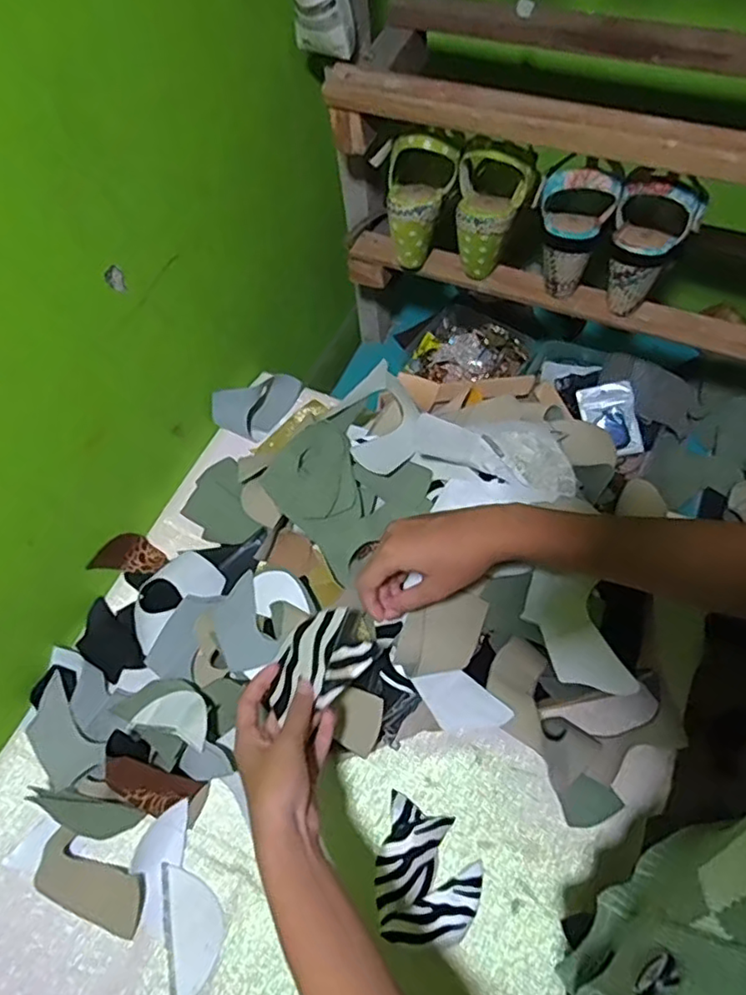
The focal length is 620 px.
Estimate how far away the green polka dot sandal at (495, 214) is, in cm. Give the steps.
Edges: (521, 159), (466, 275)
True size ≈ 14.4 cm
Size in the image = √((521 - 466)² + (275 - 159)²) = 128 px
Depth = focal length × true size / size in the image = 620 × 14.4 / 128 = 69.8 cm
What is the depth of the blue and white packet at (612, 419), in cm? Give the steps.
Edges: (605, 383), (620, 457)
True size ≈ 10.1 cm
Size in the image = √((620 - 605)² + (457 - 383)²) = 76 px
Depth = focal length × true size / size in the image = 620 × 10.1 / 76 = 82.4 cm
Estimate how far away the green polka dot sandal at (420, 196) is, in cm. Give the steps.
Edges: (428, 134), (407, 270)
True size ≈ 15.9 cm
Size in the image = √((428 - 407)² + (270 - 134)²) = 138 px
Depth = focal length × true size / size in the image = 620 × 15.9 / 138 = 71.4 cm
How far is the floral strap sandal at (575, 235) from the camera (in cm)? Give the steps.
Edges: (617, 164), (551, 296)
True size ≈ 15.8 cm
Size in the image = √((617 - 551)² + (296 - 164)²) = 148 px
Depth = focal length × true size / size in the image = 620 × 15.8 / 148 = 66.2 cm
